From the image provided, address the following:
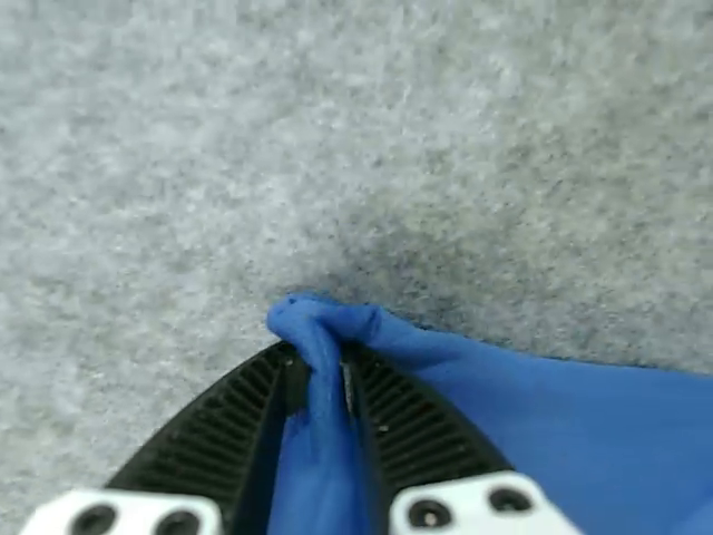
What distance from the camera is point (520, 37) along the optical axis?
0.096m

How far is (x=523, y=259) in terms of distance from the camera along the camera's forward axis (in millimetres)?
115

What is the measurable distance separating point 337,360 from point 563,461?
6.7 centimetres

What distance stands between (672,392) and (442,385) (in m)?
0.057

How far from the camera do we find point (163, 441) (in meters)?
0.088

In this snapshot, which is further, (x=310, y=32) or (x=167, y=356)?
(x=167, y=356)

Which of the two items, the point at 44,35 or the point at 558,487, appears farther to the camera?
the point at 558,487

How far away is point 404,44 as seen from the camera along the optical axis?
3.78 inches

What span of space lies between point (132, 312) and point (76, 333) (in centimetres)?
1.5

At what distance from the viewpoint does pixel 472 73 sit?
0.098 metres

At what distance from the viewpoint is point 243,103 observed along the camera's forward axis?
10.0 cm

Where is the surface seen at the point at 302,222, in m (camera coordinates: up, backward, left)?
(0.009, -0.110, 0.009)

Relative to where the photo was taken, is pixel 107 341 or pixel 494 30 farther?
pixel 107 341

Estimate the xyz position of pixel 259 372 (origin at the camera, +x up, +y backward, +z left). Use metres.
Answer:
(-0.023, -0.107, 0.018)

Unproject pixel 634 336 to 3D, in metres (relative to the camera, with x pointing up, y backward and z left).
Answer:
(-0.018, -0.124, -0.071)

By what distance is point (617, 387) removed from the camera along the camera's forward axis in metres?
0.125

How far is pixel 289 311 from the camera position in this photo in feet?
0.377

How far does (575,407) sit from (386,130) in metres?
0.083

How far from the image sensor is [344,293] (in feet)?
0.384

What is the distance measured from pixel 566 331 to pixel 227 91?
0.095 metres

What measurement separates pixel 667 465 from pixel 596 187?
8.0 centimetres
